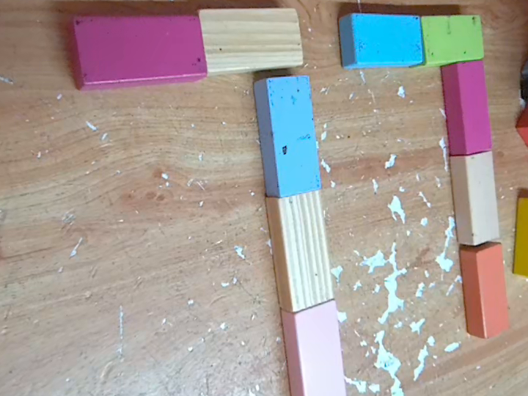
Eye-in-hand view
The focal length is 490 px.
The blue block seen at column 279, row 93 has a width of 1.3 inches.
In the comparison between the pale pink block seen at column 313, row 325 and the magenta block seen at column 465, row 78, the closer to the camera is the pale pink block.
